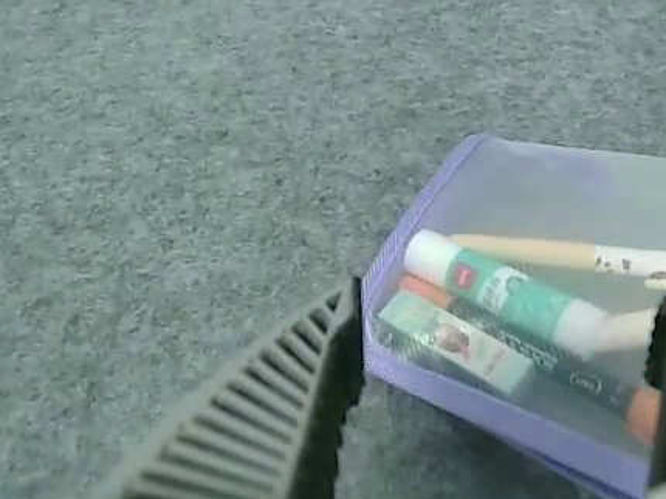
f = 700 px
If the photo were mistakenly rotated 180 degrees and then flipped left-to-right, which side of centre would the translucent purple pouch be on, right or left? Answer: right
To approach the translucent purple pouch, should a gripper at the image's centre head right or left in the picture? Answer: right
